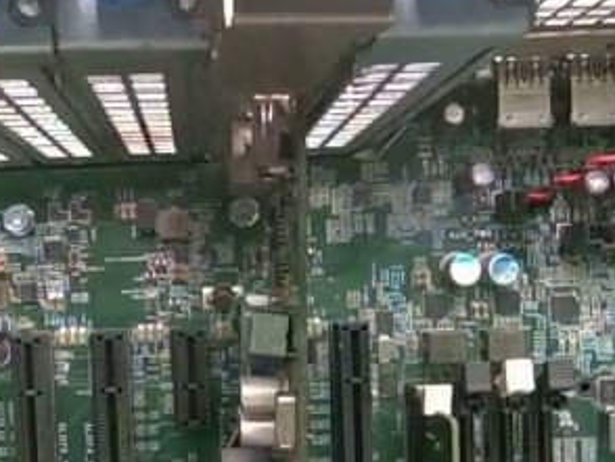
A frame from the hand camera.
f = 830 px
Give me the range from the camera to the surface at 549,88. Reply in plain English.
Relative to the camera, the surface at 549,88 sits at a depth of 21.0 cm.

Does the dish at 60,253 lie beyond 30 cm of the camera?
I don't see the dish anywhere in the frame.

distance camera the green board at 396,283
Reply in plain English.
The green board at 396,283 is at a depth of 21.9 cm.

